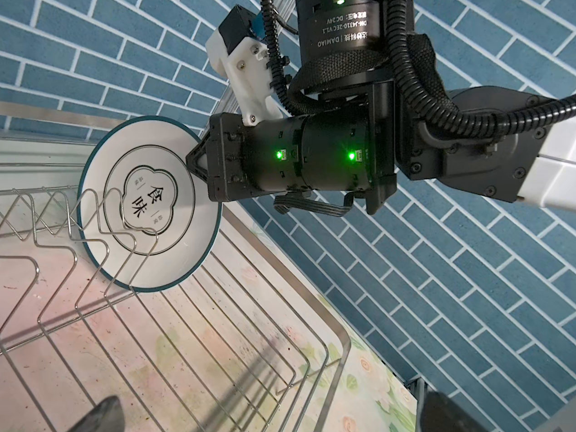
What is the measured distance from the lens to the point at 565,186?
7.00 inches

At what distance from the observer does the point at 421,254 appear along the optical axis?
0.640 metres

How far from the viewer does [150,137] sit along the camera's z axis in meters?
0.321

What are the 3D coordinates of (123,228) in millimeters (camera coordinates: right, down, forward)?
(-187, 14, 334)

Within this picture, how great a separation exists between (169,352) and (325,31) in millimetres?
320

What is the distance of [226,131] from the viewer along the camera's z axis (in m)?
0.229

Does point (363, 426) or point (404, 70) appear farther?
point (363, 426)

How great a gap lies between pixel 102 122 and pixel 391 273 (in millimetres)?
642

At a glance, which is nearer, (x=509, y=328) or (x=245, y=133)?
(x=245, y=133)

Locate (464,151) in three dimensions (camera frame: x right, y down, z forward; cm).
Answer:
(9.4, -3.2, 17.1)

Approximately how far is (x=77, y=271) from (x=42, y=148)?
0.227 meters

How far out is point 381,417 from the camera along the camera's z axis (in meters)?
0.480

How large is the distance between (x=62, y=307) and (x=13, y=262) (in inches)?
2.57

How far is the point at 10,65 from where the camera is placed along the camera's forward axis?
1.310 feet

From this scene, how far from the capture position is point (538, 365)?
57.6cm

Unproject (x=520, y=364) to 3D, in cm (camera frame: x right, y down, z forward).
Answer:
(43.6, 26.3, 58.8)

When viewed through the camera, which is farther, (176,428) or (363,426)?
(363,426)

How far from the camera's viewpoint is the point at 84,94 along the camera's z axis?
1.630 feet

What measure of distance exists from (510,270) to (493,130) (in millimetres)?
535

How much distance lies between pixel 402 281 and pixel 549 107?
542 mm

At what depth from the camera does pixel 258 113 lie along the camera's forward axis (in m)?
0.247

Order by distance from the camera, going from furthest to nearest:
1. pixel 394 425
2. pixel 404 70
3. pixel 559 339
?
pixel 559 339, pixel 394 425, pixel 404 70

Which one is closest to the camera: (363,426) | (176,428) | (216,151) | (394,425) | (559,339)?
(216,151)
